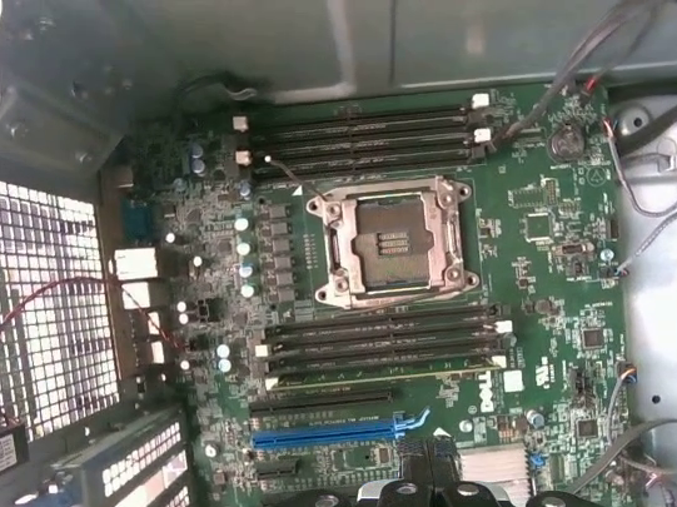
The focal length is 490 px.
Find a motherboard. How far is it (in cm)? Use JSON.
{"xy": [388, 281], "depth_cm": 31.3}
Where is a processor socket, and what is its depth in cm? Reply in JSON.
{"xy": [393, 237], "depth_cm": 31.1}
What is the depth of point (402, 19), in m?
0.226
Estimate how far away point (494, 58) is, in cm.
27.6
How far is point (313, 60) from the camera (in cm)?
26.4
